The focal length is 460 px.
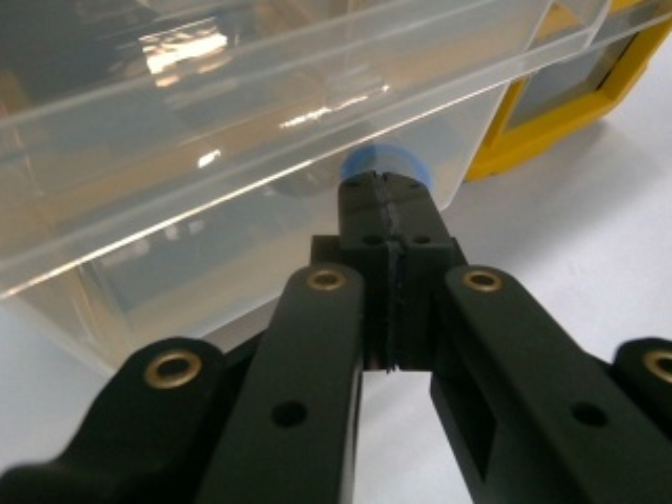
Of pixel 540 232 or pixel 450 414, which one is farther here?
pixel 540 232

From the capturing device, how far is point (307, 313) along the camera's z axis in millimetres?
75

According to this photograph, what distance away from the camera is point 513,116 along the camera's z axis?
294 millimetres

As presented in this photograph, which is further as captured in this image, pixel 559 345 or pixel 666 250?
pixel 666 250

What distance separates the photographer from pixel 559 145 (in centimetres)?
34.0

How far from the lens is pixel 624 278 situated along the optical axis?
282 millimetres

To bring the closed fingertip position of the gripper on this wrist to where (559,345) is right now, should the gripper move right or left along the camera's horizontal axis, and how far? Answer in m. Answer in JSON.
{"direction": "right", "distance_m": 0.025}

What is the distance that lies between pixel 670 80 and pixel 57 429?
0.52 metres

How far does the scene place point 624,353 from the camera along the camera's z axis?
0.06 meters

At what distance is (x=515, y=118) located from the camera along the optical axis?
0.30 m

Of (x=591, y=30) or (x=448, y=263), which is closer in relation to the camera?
(x=448, y=263)

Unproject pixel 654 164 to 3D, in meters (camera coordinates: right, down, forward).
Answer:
(0.243, -0.067, 0.338)

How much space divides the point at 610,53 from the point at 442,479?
294mm

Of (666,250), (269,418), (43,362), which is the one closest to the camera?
(269,418)

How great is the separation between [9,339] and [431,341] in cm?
23.7

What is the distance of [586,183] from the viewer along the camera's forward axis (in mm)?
323

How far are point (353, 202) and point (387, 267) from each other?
3.0 cm

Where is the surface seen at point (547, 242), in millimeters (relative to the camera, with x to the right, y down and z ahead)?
(138, -6, 293)

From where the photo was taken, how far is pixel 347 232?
0.330 ft

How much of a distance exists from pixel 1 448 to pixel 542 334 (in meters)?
0.24

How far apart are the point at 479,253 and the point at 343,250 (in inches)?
8.29

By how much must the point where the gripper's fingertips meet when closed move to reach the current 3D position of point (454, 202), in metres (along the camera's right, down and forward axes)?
(0.072, -0.029, 0.197)

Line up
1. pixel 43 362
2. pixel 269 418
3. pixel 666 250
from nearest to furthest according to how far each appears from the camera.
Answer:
pixel 269 418 < pixel 43 362 < pixel 666 250

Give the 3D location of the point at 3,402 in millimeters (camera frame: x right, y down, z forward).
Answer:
(-159, 72, 221)

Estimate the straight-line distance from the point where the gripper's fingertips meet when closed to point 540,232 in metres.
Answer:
0.23

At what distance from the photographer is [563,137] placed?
0.35 meters

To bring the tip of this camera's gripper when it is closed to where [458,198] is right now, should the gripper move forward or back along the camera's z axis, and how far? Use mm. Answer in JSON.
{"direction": "forward", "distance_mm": 199}
